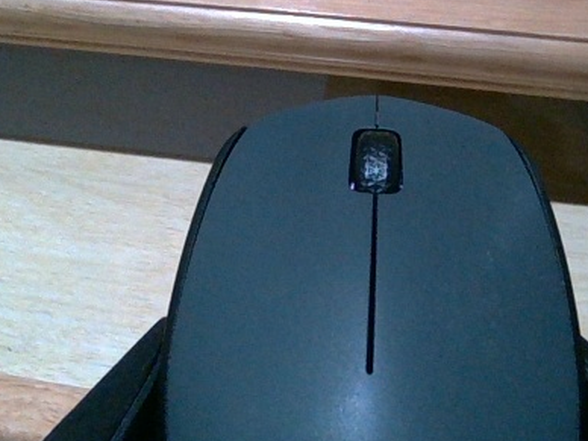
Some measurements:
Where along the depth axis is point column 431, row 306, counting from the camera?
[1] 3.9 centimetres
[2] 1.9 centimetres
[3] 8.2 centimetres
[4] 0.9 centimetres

[3]

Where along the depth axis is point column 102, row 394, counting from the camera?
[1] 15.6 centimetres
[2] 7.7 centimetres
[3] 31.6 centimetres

[2]

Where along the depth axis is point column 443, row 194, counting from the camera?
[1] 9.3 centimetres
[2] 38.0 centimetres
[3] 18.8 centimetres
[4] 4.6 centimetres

[1]

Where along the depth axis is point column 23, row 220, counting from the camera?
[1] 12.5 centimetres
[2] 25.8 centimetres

[2]

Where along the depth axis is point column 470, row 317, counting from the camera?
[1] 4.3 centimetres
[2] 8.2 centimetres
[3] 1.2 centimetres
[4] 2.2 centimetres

[2]

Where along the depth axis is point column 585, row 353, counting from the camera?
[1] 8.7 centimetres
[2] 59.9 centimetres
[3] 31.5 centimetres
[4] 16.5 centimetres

[1]

